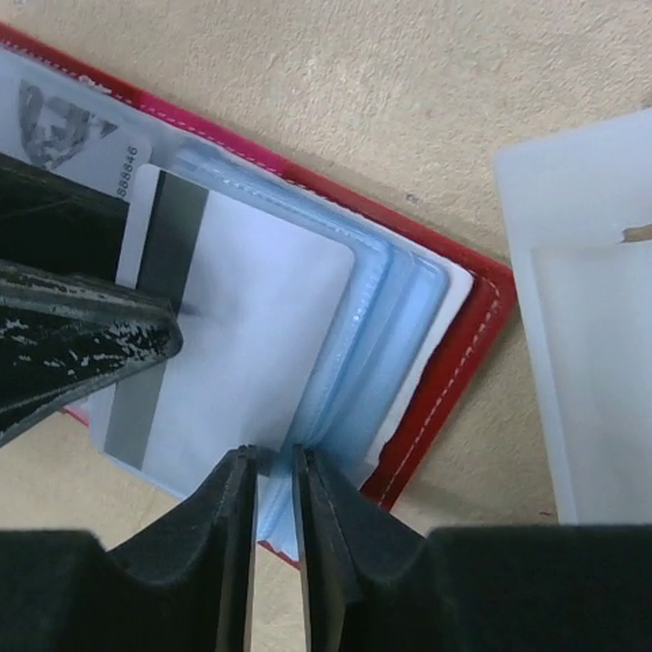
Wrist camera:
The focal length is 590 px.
(1) What's the left-right separation from the fingertips to the white credit card at (x=44, y=121)?
Solution: 6.2 cm to the left
(2) If the gripper moves 11 cm in the direction it points, is it still short of the white credit card at (x=44, y=121), or not? Write 1 for yes and 0 for no.
Solution: 0
